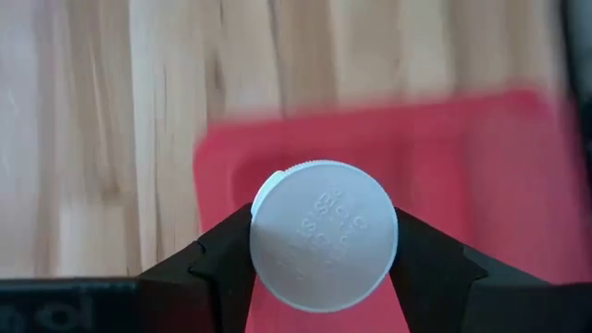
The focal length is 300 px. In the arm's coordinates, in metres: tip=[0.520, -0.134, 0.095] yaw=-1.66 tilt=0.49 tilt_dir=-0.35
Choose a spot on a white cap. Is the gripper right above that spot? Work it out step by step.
White cap: pixel (326, 231)
Spot straight below the gripper: (326, 221)
Error right in the picture ~ -0.005 m
Error up in the picture ~ -0.001 m
Picture right, in the arm's axes = (cos(yaw), sin(yaw)) = (cos(-1.66), sin(-1.66)) = (-0.089, -0.996)
Picture up, in the arm's axes = (-sin(yaw), cos(yaw)) = (0.996, -0.089)
Move = error right * picture right + error up * picture up = -0.005 * (-0.089, -0.996) + (-0.001) * (0.996, -0.089) = (-0.001, 0.005) m
New position = tip + move = (0.520, -0.134) + (-0.001, 0.005) = (0.519, -0.129) m
Distance to move = sqrt((-0.001)**2 + 0.005**2) = 0.005 m
Lined up (within 0.02 m)? 0.005 < 0.02, so yes
